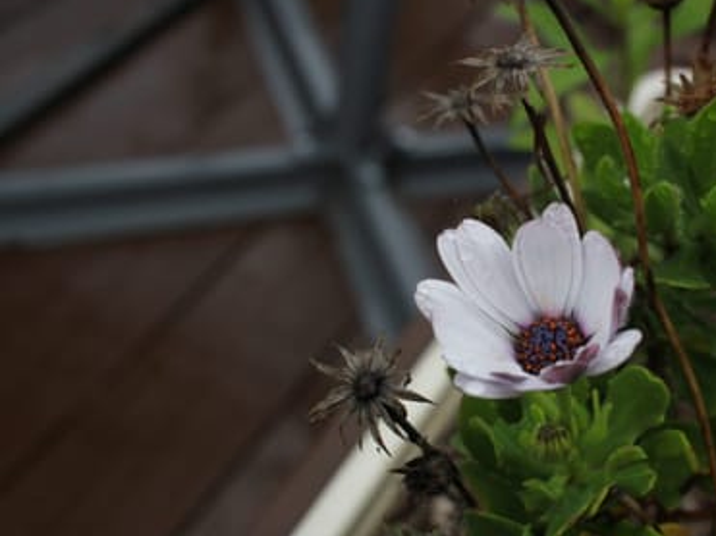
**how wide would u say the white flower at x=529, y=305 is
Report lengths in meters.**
0.046 m.

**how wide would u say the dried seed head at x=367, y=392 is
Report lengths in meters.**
0.022 m.

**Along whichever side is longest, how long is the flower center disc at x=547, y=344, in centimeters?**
1.5 cm.

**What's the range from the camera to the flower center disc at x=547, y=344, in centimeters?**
38.9 cm.

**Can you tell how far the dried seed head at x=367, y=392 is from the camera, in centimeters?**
35.7 cm.

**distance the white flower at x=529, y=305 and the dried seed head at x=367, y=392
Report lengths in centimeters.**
5.0 cm.

